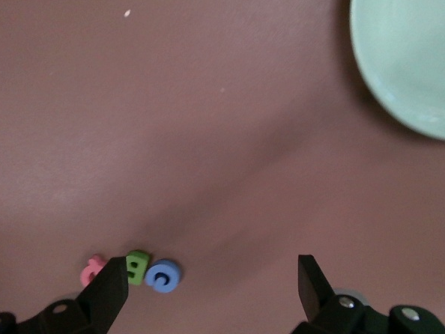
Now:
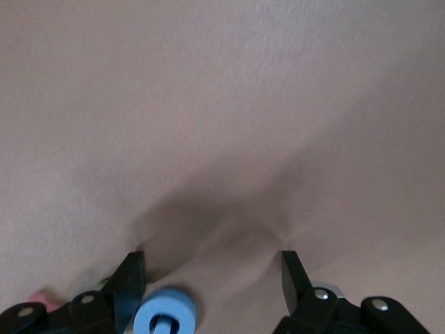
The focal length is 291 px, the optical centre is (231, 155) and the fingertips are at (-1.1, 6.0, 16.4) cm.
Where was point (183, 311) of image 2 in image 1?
[172, 273]
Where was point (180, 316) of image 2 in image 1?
[171, 275]
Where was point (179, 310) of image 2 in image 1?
[170, 272]
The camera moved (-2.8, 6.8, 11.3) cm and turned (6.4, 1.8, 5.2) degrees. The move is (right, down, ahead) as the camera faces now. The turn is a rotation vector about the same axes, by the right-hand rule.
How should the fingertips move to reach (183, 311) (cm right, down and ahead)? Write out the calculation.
Match in image 1: (172, 273)
Lens distortion: small, but the point shifts too little to triangulate reliably
Estimated depth ≈ 14.8 cm
Right of the camera = (x - centre x) * depth / focal length = (183 - 231) * 14.8 / 291 = -2.4 cm
Down from the camera = (y - centre y) * depth / focal length = (311 - 155) * 14.8 / 291 = 7.9 cm
From the fingertips = (right, down, depth) - fingertips = (-2.4, 7.9, 14.8) - (-1.1, 6.0, 16.4) = (-1.3, 1.9, -1.6) cm
If I closed now, would that point be between the fingertips? no
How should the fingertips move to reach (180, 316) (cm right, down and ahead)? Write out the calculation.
Match in image 1: (171, 275)
Lens distortion: small
Without the rotation = (171, 275) rotated by (-6.4, -1.8, -5.2) degrees = (171, 322)
Shift in x = 171 - 180 = -9 px, too small to triangulate
Estimated depth ≈ 14.9 cm
Right of the camera = (x - centre x) * depth / focal length = (180 - 231) * 14.9 / 291 = -2.6 cm
Down from the camera = (y - centre y) * depth / focal length = (316 - 155) * 14.9 / 291 = 8.2 cm
From the fingertips = (right, down, depth) - fingertips = (-2.6, 8.2, 14.9) - (-1.1, 6.0, 16.4) = (-1.5, 2.2, -1.5) cm
If I closed now, would that point be between the fingertips? no
